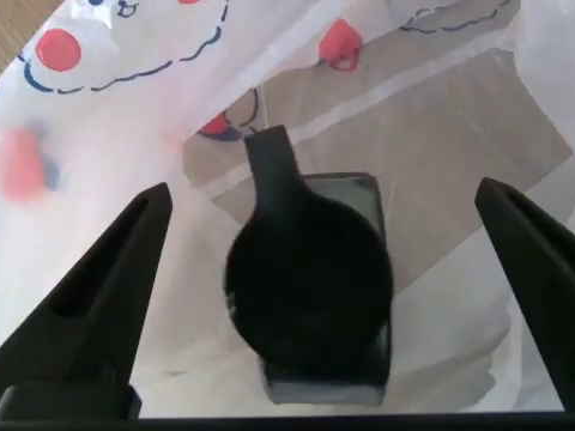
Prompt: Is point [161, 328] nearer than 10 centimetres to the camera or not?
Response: No

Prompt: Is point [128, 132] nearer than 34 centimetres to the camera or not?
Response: Yes

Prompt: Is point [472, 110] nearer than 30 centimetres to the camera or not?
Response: Yes

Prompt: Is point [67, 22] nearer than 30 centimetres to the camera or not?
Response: Yes

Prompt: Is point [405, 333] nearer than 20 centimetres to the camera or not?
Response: Yes

